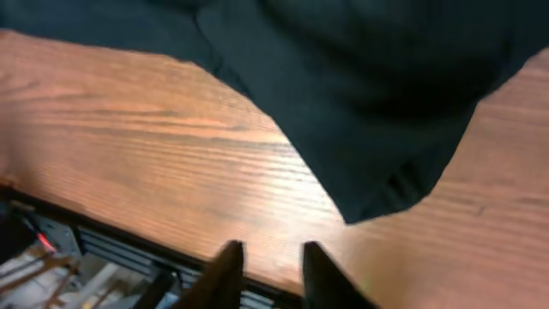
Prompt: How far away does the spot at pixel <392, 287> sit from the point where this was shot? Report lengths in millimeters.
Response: 278 millimeters

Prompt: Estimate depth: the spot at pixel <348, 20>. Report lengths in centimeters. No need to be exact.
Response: 19 centimeters

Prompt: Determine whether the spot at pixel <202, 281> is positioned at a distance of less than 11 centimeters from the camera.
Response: Yes

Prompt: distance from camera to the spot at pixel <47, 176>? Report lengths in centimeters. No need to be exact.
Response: 41 centimeters

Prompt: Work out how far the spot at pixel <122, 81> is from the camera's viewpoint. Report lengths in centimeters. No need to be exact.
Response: 28 centimeters

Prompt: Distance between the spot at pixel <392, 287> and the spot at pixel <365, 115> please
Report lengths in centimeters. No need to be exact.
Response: 19 centimeters

